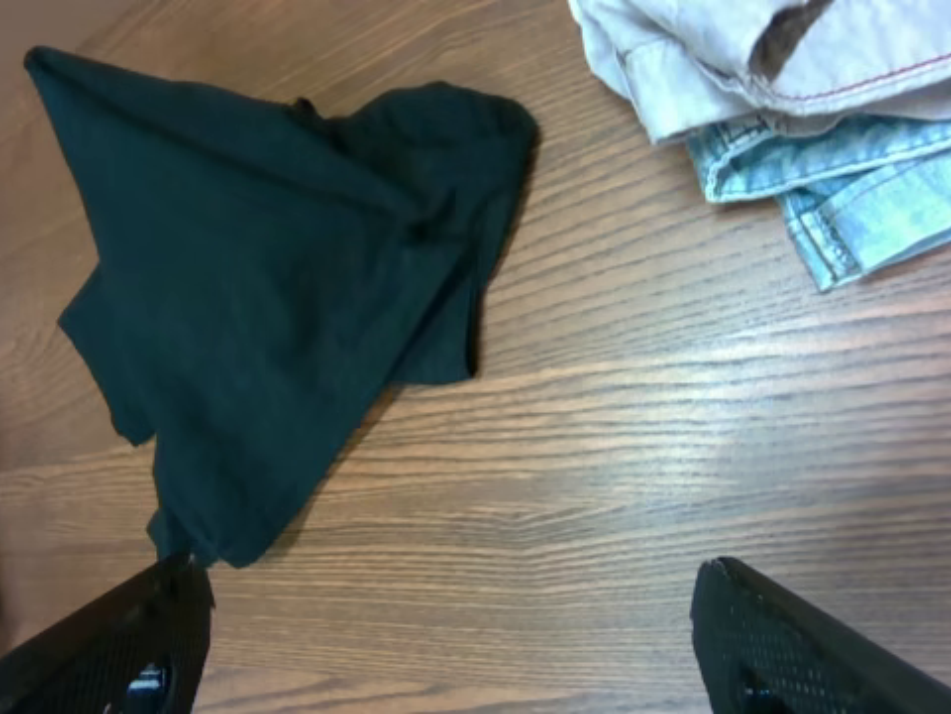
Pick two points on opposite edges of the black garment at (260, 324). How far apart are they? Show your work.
Real size ~ 29.5 cm
Edges: (239, 566), (280, 106)
Size in the image = sqrt((280 - 239)**2 + (566 - 106)**2) = 462 px
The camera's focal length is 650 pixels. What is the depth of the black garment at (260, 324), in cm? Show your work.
Distance from the camera = focal length * real size / size in the image = 650 * 29.5 / 462 = 41.5 cm
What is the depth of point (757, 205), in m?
0.299
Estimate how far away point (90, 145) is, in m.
0.415
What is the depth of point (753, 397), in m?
0.293
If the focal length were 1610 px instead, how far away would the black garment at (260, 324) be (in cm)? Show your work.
Distance from the camera = focal length * real size / size in the image = 1610 * 29.5 / 462 = 102.8 cm
